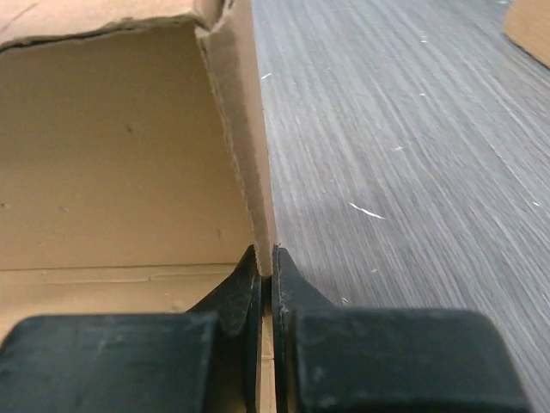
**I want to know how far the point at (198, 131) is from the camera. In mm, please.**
135 mm.

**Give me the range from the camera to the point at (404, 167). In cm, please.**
23.1 cm.

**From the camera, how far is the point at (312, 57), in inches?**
12.9 in.

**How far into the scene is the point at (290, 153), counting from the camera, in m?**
0.271 m.

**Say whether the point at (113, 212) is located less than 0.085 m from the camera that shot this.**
No.

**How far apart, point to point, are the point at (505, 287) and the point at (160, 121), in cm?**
18.7 cm.

